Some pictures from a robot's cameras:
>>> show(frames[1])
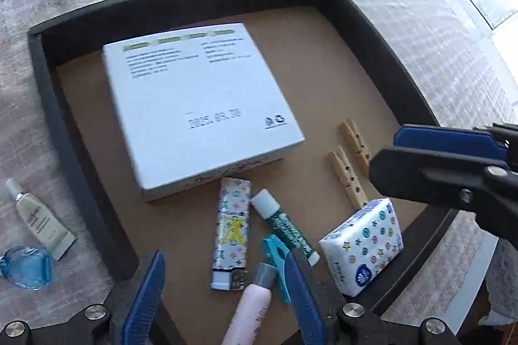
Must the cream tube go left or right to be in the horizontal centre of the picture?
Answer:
right
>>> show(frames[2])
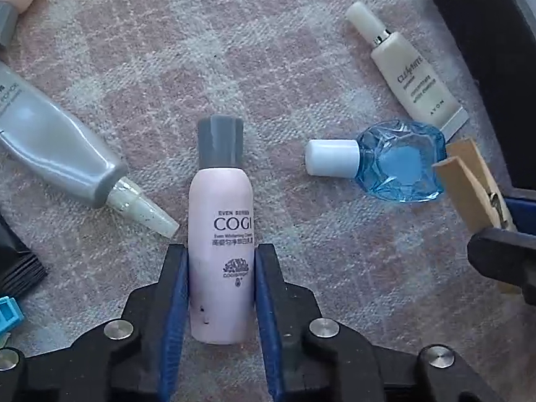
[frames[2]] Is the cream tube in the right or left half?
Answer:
right
